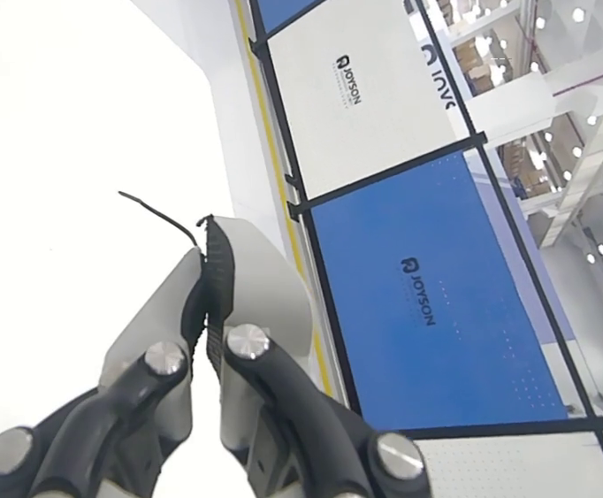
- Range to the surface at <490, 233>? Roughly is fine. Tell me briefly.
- The camera is separated from the surface at <490, 233> by 1.8 meters.
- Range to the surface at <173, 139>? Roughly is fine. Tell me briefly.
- The camera is separated from the surface at <173, 139> by 0.4 meters.
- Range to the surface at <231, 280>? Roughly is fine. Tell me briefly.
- The camera is separated from the surface at <231, 280> by 0.1 meters.
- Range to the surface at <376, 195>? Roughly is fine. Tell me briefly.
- The camera is separated from the surface at <376, 195> by 2.1 meters.
